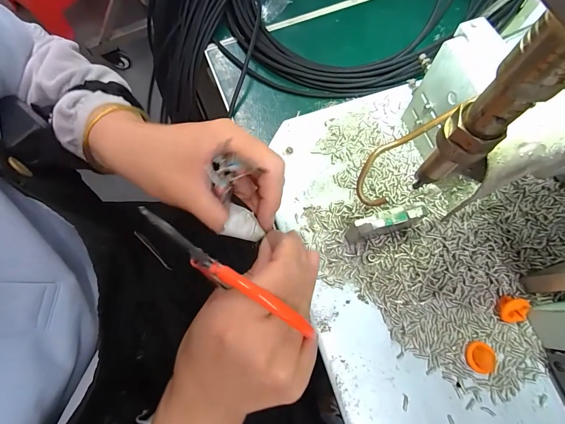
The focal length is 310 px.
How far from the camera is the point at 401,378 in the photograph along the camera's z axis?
0.22 m

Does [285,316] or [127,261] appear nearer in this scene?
[285,316]

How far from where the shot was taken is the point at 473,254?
23.5cm

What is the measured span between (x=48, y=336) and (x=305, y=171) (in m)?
0.21

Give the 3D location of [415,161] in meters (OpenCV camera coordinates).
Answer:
(0.113, -0.043, 0.263)

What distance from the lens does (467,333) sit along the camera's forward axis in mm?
223

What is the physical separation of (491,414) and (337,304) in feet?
0.40

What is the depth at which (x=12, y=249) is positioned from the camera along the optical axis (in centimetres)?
18.1

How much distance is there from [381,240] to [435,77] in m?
0.12

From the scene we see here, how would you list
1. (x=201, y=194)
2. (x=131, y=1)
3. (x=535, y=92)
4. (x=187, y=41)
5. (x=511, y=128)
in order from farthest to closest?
(x=131, y=1)
(x=187, y=41)
(x=201, y=194)
(x=511, y=128)
(x=535, y=92)

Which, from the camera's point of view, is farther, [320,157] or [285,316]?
[320,157]

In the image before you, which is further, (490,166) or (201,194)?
(201,194)

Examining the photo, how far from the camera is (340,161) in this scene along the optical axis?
0.874ft

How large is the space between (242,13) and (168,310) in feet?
1.06

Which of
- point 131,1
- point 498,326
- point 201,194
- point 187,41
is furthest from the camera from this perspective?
point 131,1

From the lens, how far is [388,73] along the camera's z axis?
0.30 m

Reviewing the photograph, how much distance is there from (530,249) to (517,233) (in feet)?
0.05

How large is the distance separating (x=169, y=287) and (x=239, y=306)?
0.23 metres

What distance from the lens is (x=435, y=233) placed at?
0.785 ft

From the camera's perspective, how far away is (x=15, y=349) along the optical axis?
7.09 inches

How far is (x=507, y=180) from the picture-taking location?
0.14 metres

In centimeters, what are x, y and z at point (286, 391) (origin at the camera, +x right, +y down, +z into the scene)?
(0.2, 9.5, 16.5)

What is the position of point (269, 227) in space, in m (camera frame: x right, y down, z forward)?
(-0.008, 0.010, 0.197)
